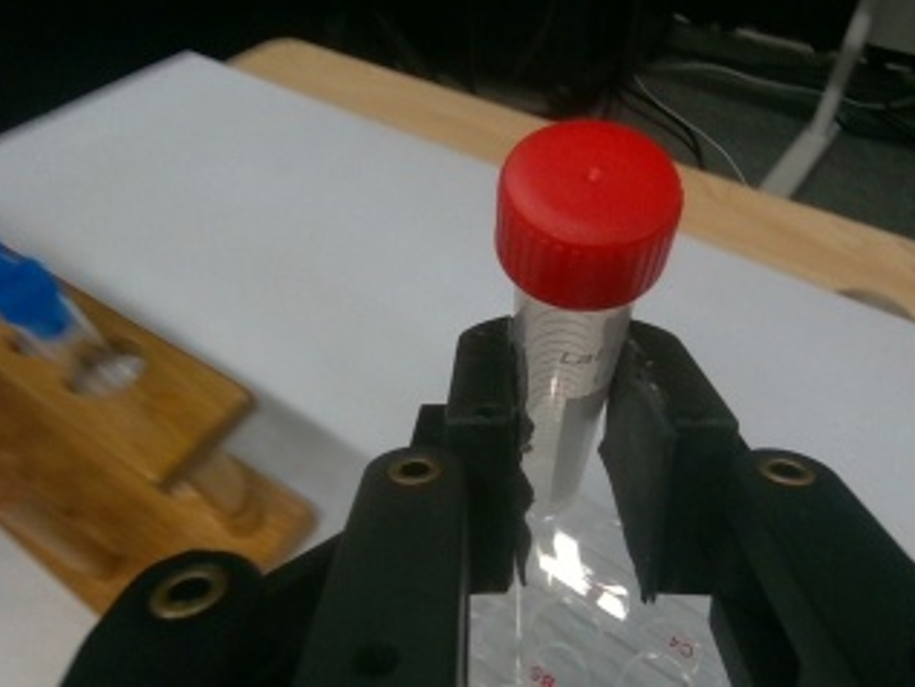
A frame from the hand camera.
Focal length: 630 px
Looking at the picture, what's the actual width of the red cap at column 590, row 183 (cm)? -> 1.6
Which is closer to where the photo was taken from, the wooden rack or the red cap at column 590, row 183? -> red cap
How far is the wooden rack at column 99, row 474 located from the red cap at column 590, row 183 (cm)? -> 25.6
